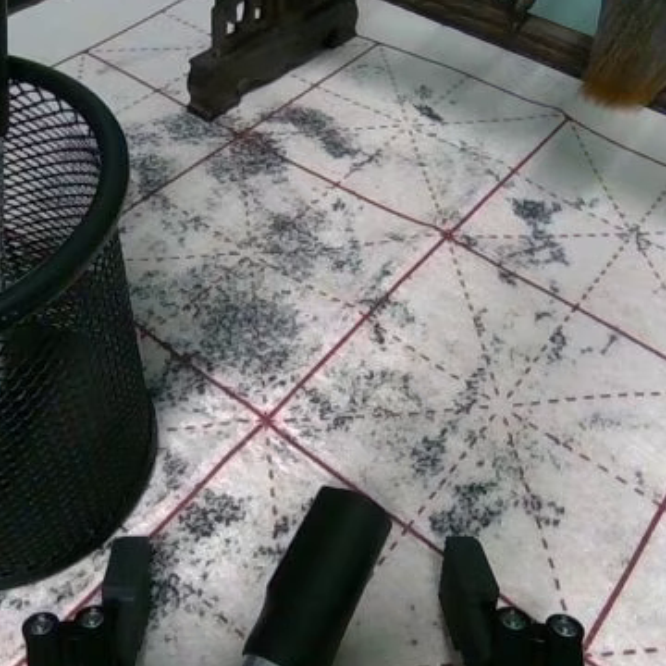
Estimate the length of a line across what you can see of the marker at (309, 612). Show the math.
True size ≈ 1.9 cm
Endpoints: (266, 593), (344, 627)
Apparent size = √((344 - 266)² + (627 - 593)²) = 85 px
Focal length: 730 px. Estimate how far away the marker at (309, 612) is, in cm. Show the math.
Depth = focal length · true size / apparent size = 730 · 1.9 / 85 = 16.3 cm
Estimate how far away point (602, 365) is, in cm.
22.2
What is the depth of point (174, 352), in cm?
22.4
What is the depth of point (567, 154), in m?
0.289
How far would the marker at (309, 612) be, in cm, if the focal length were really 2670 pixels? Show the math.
Depth = focal length · true size / apparent size = 2670 · 1.9 / 85 = 59.7 cm
